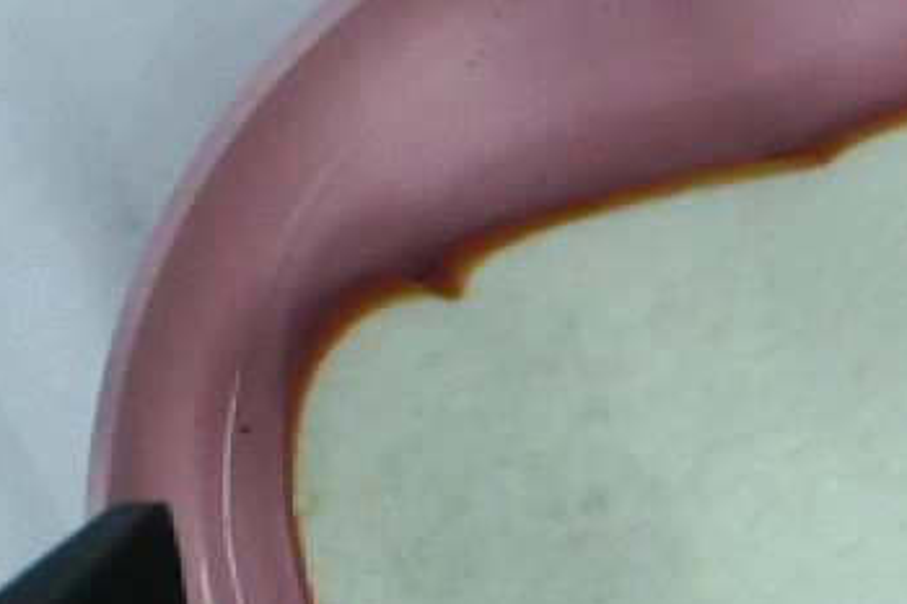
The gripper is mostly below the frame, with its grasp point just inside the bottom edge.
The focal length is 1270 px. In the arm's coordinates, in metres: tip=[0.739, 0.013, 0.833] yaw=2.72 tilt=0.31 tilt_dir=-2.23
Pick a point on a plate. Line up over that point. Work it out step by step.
Plate: at (680, 3)
Spot straight below the gripper: (514, 425)
Offset right in the picture ≈ 0.026 m
Offset up in the picture ≈ 0.066 m
Picture right, in the arm's axes = (cos(yaw), sin(yaw)) = (cos(2.72), sin(2.72)) = (-0.912, 0.409)
Picture up, in the arm's axes = (-sin(yaw), cos(yaw)) = (-0.409, -0.912)
Move = offset right × picture right + offset up × picture up = 0.026 × (-0.912, 0.409) + 0.066 × (-0.409, -0.912) = (-0.051, -0.050) m
Target = tip + move = (0.739, 0.013) + (-0.051, -0.050) = (0.688, -0.037) m
Distance to move = √((-0.051)² + (-0.050)²) = 0.071 m
Already lined up (within 0.02 m)? 0.071 ≥ 0.02, so no
